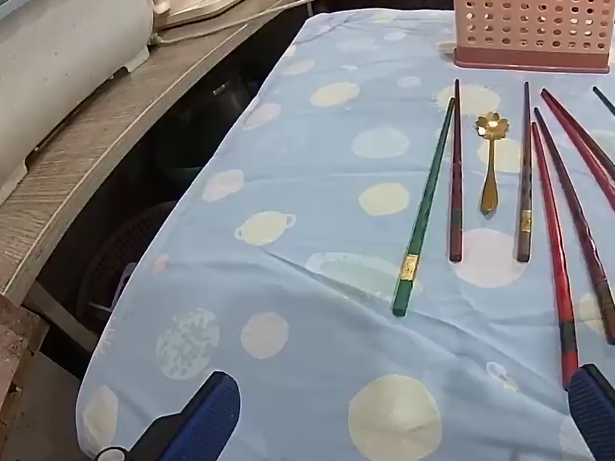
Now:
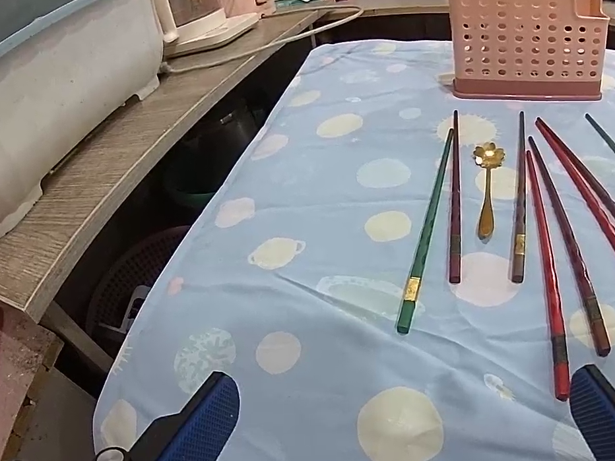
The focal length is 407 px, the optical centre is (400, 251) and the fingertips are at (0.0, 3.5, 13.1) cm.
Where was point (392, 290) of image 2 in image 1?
[388, 269]
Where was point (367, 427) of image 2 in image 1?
[358, 418]
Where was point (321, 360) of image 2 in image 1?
[311, 344]
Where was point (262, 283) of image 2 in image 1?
[249, 260]
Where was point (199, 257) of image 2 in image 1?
[185, 233]
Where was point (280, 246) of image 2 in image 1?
[270, 220]
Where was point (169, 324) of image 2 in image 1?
[153, 304]
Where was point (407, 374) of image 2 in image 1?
[403, 360]
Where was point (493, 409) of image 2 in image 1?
[495, 401]
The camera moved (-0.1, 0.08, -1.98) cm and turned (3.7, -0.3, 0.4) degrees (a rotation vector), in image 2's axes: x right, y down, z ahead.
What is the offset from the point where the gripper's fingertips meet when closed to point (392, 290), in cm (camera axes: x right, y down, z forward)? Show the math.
Match in image 1: (388, 269)
Lens distortion: small
With the camera's turn undone = (388, 269) rotated by (-3.7, 0.3, -0.4) degrees = (390, 296)
Parallax in y = 296 − 290 = 6 px, too small to triangulate
Depth by eye ≈ 26.6 cm
Right of the camera = (x − centre x) × depth ÷ focal length = (392 − 400) × 26.6 ÷ 407 = -0.5 cm
Down from the camera = (y − centre y) × depth ÷ focal length = (290 − 251) × 26.6 ÷ 407 = 2.5 cm
From the fingertips = (right, down, depth) − fingertips = (-0.5, 2.5, 26.6) − (0.0, 3.5, 13.1) = (-0.5, -1.0, 13.5) cm
Would the fingertips close on that exact spot? no
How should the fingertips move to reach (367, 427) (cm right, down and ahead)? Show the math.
Match in image 1: (358, 418)
Lens distortion: too large to triangulate
Depth by eye ≈ 20.2 cm
Right of the camera ≈ -1.8 cm
Down from the camera ≈ 9.4 cm
From the fingertips = (right, down, depth) − fingertips = (-1.8, 9.4, 20.2) − (0.0, 3.5, 13.1) = (-1.8, 5.9, 7.1) cm
Would the fingertips close on that exact spot? no
